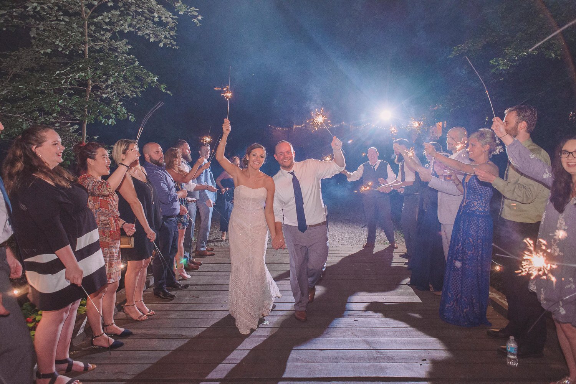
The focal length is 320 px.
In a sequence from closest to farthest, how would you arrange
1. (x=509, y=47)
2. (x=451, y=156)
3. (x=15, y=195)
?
(x=15, y=195) → (x=451, y=156) → (x=509, y=47)

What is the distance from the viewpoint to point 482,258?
3.71 metres

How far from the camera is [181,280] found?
5492 mm

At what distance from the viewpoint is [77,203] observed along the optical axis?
9.08 feet

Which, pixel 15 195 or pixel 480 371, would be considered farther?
pixel 480 371

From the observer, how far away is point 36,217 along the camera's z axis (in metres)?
2.40

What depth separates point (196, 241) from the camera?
9023 millimetres

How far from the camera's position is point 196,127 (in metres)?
21.3

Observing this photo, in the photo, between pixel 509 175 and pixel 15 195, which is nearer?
pixel 15 195

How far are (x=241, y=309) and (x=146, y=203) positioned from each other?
5.79 ft

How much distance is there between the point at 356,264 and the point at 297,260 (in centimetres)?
244

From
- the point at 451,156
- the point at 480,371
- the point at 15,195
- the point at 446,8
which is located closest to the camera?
the point at 15,195

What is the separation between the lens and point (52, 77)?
186 inches

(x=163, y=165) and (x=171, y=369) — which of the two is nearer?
(x=171, y=369)

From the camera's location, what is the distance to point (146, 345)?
3469 mm

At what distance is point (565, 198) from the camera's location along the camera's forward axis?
258 centimetres

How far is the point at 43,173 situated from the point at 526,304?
178 inches

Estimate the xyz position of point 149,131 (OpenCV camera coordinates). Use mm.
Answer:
(-6997, -3086, 16266)

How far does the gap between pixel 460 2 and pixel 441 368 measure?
1123 cm

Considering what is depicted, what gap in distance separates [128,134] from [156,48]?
13.5ft

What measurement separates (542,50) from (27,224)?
388 inches

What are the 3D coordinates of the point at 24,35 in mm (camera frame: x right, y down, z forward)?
(-7370, -4374, 8984)

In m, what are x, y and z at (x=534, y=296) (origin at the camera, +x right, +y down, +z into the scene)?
(2.42, 1.03, 3.16)
